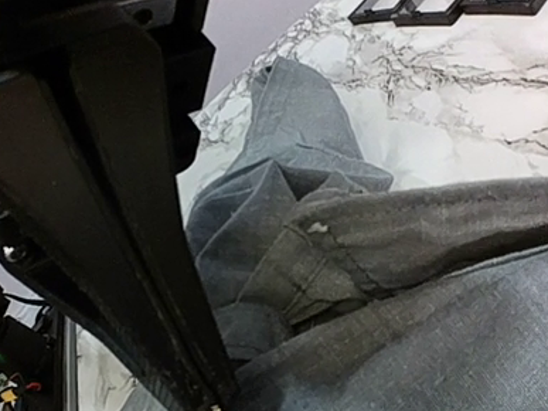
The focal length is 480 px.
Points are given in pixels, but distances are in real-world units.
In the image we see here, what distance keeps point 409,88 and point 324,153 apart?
100 mm

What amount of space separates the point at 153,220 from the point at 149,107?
2.3 centimetres

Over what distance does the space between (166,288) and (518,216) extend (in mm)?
77

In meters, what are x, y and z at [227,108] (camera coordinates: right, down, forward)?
(-0.052, -0.109, 0.536)

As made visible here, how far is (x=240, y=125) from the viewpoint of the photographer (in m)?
0.479

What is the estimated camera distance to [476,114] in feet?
0.878

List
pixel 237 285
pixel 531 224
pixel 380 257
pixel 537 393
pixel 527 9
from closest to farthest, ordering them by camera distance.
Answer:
pixel 537 393 < pixel 531 224 < pixel 380 257 < pixel 237 285 < pixel 527 9

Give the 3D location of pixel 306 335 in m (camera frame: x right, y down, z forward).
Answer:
(0.008, 0.030, 0.108)

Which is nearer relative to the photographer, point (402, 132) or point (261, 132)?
point (402, 132)

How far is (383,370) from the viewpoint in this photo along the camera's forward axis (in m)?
0.094

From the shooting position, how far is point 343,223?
0.397 feet

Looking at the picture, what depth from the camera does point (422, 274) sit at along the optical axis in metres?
0.120

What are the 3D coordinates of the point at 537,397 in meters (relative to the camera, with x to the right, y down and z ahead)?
(0.048, 0.033, 0.073)

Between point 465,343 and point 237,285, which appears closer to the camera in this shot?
point 465,343

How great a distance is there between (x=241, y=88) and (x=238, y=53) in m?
0.089

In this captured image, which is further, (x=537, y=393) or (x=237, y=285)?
(x=237, y=285)

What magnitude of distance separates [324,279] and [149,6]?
0.286ft

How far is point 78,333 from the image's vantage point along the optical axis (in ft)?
1.392

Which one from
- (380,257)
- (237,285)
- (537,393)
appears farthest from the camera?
(237,285)

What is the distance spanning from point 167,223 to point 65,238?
0.063 ft

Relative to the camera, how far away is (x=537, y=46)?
0.268 m

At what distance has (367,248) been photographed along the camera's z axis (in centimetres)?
12.1

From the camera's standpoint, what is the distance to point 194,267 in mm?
89
